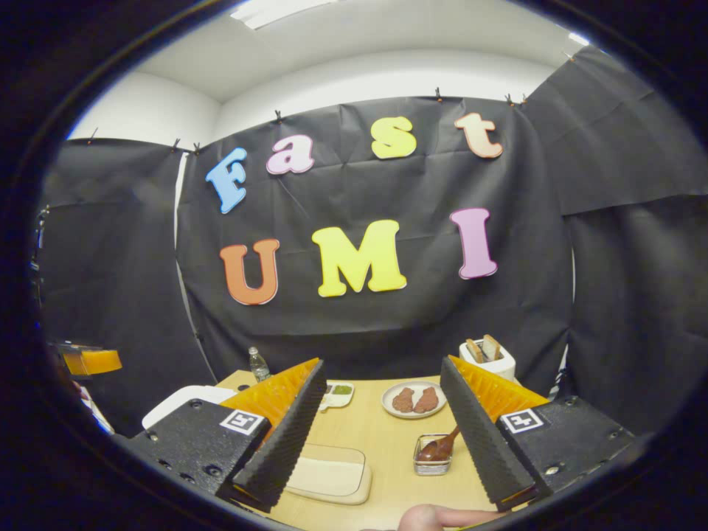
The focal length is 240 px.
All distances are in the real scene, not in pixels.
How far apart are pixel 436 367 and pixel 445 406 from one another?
33.1 cm

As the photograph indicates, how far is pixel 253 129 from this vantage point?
3.237 feet

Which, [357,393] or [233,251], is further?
[233,251]

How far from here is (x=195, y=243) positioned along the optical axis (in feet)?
3.066

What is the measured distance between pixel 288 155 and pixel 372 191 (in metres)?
0.456

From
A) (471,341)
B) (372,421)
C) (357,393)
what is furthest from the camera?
(357,393)

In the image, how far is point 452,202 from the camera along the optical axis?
0.879m

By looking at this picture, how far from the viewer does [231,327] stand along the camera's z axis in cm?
97.3

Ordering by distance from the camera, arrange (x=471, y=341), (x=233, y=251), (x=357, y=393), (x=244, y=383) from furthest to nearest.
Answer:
(x=233, y=251)
(x=244, y=383)
(x=357, y=393)
(x=471, y=341)

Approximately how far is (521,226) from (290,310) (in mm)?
1067

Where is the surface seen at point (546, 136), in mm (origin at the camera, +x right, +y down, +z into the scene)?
(917, -749, 690)

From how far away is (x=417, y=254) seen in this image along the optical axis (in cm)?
89.9

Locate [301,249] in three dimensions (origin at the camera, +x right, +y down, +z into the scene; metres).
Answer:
(-0.221, -0.075, 0.971)

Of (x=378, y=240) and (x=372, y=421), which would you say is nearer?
(x=372, y=421)

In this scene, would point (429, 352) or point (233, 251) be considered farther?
point (233, 251)

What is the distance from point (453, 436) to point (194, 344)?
3.908 ft

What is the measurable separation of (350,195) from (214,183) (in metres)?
0.707

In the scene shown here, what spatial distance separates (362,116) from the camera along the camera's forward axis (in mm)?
950

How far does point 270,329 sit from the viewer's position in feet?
3.185

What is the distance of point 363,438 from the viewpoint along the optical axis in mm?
459

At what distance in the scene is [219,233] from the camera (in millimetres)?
976

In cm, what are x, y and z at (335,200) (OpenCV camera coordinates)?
(-8.3, -30.9, 95.6)

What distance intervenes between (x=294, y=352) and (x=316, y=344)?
12.3 centimetres
